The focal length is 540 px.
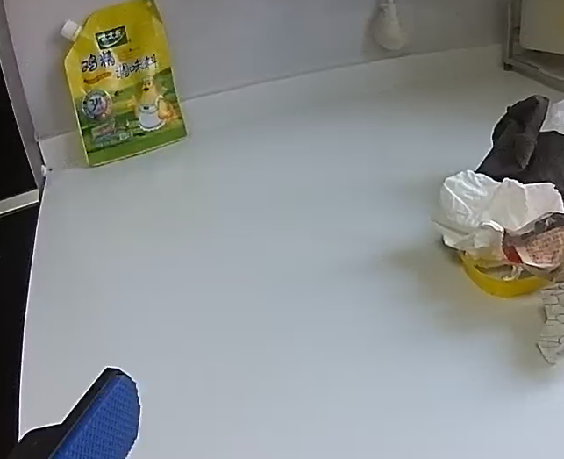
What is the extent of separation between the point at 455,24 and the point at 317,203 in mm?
411

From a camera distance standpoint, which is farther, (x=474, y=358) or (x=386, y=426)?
(x=474, y=358)

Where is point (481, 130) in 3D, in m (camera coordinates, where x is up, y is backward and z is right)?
(0.111, -0.564, 0.220)

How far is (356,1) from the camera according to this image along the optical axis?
64.9 cm

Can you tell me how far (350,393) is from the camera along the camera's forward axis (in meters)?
0.292

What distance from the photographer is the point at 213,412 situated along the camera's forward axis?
0.966ft

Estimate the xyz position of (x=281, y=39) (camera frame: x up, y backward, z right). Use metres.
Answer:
(0.236, -0.646, -0.005)

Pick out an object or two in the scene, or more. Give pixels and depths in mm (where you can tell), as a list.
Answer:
- yellow ring [498, 282]
- dark rag [551, 159]: 408 mm
- white counter [270, 339]: 339 mm
- yellow seasoning pouch [125, 84]: 591 mm

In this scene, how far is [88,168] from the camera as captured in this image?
608mm

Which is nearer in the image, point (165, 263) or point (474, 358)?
point (474, 358)

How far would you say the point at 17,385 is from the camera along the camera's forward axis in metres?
0.327

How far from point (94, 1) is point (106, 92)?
10.8cm

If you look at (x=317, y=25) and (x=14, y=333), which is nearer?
(x=14, y=333)

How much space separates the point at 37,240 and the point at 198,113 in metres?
0.259

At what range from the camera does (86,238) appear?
0.476 metres

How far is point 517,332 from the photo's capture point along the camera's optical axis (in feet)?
1.015

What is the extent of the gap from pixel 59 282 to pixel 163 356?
0.143 m

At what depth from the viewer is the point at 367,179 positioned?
1.640ft
